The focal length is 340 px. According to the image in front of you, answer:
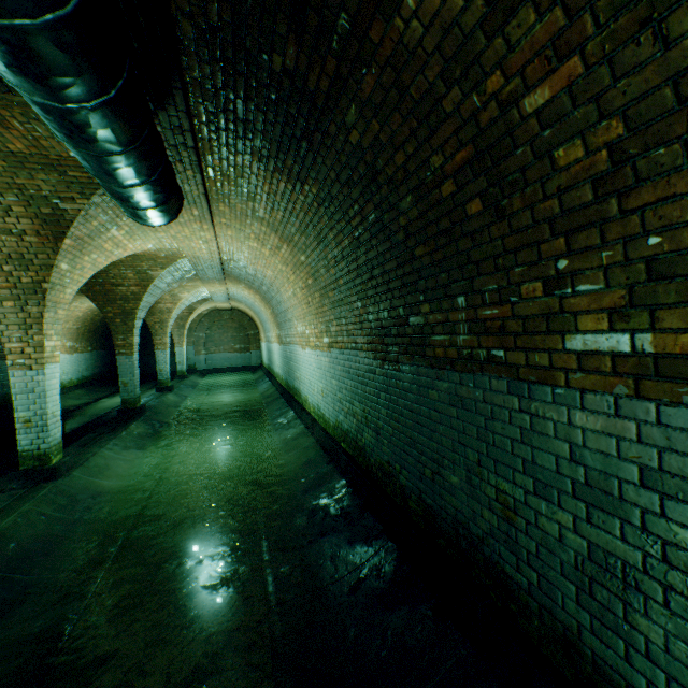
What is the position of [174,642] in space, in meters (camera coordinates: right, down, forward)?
(-1.48, 2.60, 3.00)

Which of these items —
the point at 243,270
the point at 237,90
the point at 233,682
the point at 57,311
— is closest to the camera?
the point at 233,682

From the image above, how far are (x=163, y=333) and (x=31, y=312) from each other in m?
10.0

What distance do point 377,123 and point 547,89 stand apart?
1.23 meters

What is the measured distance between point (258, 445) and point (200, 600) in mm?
4514

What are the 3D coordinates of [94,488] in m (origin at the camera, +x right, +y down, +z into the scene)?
(-4.13, 2.39, 5.69)

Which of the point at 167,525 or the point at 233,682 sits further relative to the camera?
the point at 167,525

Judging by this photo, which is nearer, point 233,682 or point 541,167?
point 541,167

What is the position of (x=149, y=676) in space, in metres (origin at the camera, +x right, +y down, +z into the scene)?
(-1.52, 2.61, 2.70)

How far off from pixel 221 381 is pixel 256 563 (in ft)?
62.8

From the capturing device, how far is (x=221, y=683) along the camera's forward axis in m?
2.62

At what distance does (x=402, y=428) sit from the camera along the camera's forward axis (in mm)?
3547

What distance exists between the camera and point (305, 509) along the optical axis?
4801mm

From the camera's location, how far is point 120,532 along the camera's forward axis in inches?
180

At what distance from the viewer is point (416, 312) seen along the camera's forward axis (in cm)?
303

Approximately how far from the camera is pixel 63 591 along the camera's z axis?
11.5ft

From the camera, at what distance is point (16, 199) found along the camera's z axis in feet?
14.8

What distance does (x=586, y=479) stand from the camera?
166 centimetres

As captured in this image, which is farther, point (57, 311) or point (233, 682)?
point (57, 311)

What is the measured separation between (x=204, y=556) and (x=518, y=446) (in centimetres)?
398

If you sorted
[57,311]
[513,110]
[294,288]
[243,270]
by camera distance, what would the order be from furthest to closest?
[243,270] → [294,288] → [57,311] → [513,110]

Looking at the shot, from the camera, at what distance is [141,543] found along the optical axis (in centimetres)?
452

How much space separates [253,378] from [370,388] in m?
17.3
